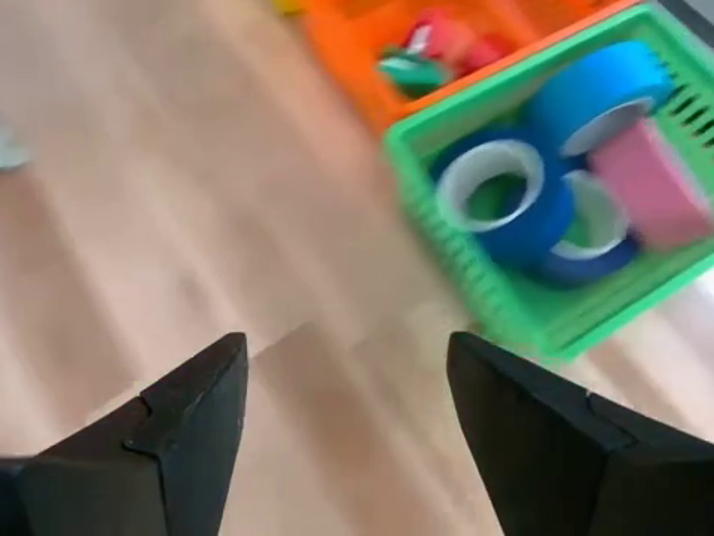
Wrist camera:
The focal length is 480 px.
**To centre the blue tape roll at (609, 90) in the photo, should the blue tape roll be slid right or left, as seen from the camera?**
left

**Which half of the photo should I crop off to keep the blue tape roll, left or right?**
left

